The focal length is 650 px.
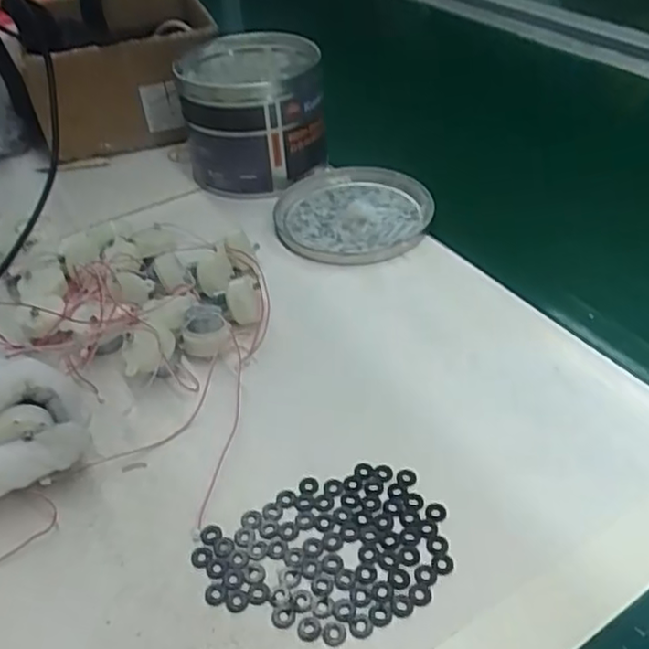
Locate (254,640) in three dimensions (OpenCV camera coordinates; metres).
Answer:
(-0.031, 0.142, 0.294)

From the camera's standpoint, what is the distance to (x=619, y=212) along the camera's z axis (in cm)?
99.4

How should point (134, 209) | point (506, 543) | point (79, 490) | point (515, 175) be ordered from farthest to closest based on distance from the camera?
point (515, 175) > point (134, 209) > point (79, 490) > point (506, 543)

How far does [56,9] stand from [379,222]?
1.320 ft

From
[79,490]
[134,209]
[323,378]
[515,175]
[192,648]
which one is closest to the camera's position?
[192,648]

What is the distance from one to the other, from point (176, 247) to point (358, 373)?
0.558 feet

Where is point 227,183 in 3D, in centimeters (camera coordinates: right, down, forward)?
(-8.6, -12.4, 57.7)

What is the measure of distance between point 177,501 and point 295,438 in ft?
0.25

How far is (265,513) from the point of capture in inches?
13.43

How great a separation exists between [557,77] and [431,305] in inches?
25.27

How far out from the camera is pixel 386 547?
323 millimetres

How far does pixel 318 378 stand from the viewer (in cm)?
42.0

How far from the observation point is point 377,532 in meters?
0.33

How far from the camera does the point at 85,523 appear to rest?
341mm

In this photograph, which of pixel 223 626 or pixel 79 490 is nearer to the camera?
pixel 223 626

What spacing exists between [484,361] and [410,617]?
171 mm

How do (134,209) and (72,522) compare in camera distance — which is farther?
(134,209)

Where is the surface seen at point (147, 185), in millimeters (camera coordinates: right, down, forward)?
(-165, -130, 611)

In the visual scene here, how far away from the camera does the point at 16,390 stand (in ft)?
1.12

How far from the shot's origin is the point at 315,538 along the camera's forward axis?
330mm

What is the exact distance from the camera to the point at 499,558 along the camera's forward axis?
0.32 m

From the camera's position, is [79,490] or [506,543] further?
[79,490]

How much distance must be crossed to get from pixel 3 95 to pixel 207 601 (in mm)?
552
